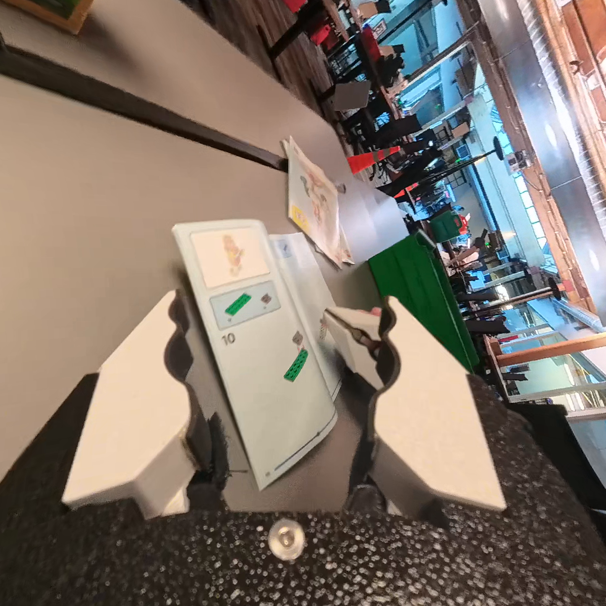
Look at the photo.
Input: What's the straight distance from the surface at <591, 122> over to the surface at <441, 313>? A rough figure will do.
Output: The estimated distance from the surface at <441, 313> to the surface at <591, 122> is 623 cm.
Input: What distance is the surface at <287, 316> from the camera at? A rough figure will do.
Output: In camera coordinates, the surface at <287, 316> has a depth of 25 cm.
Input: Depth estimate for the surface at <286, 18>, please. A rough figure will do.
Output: Looking through the camera, the surface at <286, 18> is about 441 cm away.
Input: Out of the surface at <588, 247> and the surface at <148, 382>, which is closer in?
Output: Looking at the surface at <588, 247> and the surface at <148, 382>, what sits nearer the lens is the surface at <148, 382>.
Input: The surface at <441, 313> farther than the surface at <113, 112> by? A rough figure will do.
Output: The surface at <441, 313> is more remote from the camera than the surface at <113, 112> by 33 cm.
